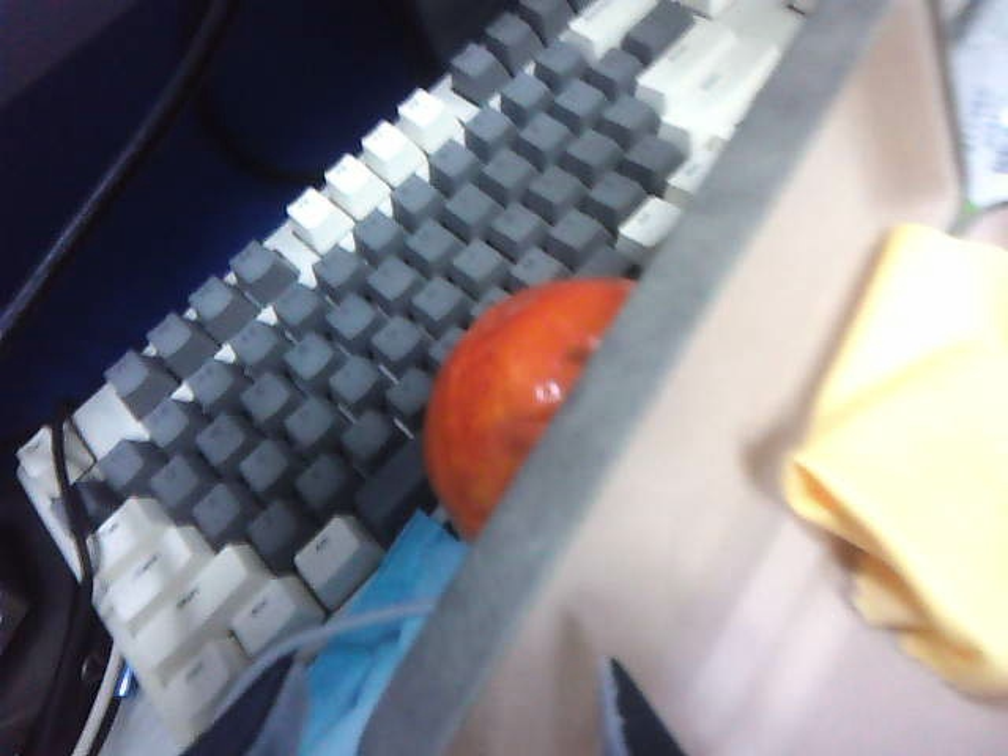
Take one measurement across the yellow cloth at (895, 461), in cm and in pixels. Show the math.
Actual span ≈ 8.1 cm
Edges: (895, 230), (895, 629)
Span in pixels = 629 - 230 = 399 px
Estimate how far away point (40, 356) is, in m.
0.26
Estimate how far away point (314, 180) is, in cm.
29.5
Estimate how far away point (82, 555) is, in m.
0.23
